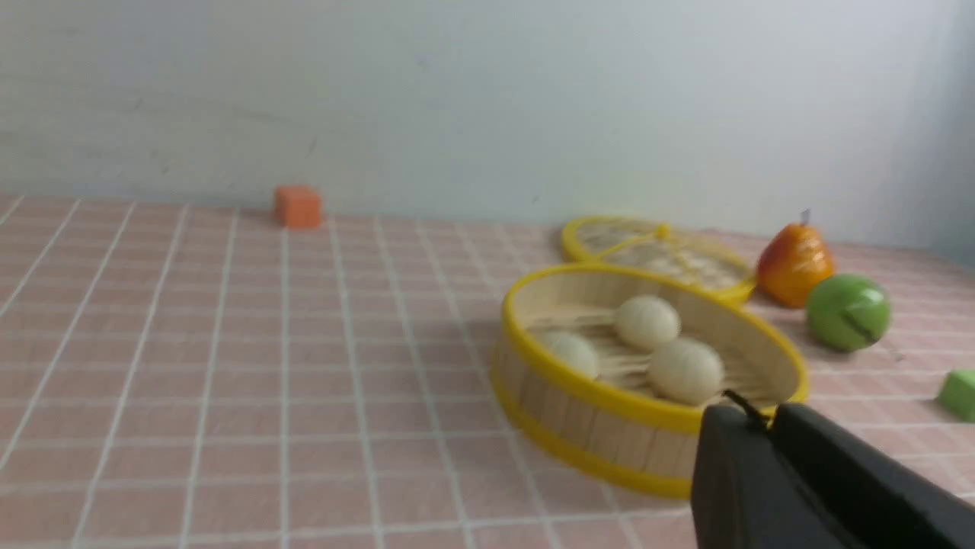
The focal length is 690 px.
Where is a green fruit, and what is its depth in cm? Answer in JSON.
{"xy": [848, 306], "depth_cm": 64.8}
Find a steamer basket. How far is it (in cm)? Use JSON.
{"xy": [618, 431], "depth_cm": 43.0}
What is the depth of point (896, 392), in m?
0.644
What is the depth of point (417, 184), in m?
0.817
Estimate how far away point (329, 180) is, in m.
0.785
